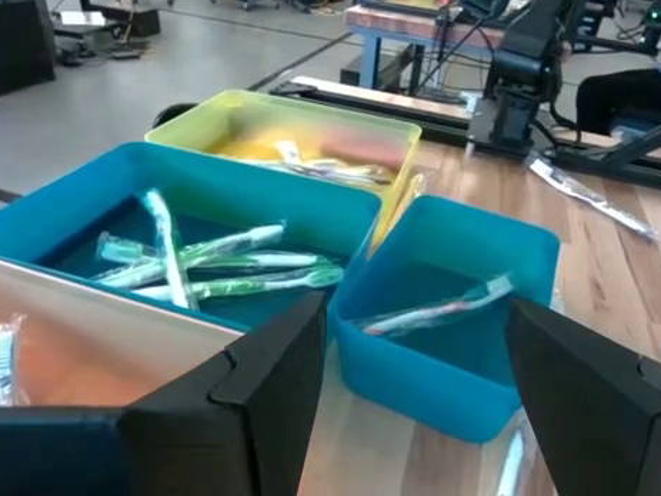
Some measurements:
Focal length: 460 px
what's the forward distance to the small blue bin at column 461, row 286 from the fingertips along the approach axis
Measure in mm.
It's 280 mm.
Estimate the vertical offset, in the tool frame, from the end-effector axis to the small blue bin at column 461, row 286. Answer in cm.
Go 12.3 cm down.
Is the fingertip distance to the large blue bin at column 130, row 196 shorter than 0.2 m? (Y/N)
N
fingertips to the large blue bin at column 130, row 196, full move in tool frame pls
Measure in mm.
You'd move 248 mm left, 54 mm down and 336 mm forward.
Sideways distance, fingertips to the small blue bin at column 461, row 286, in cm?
6.6 cm right.
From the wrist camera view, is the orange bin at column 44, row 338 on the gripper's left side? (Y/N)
Y
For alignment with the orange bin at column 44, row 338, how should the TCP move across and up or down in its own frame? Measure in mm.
To center the orange bin at column 44, row 338 on the tool axis, the gripper moves 228 mm left and 106 mm down.
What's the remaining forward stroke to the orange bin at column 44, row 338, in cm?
Still 16.4 cm.
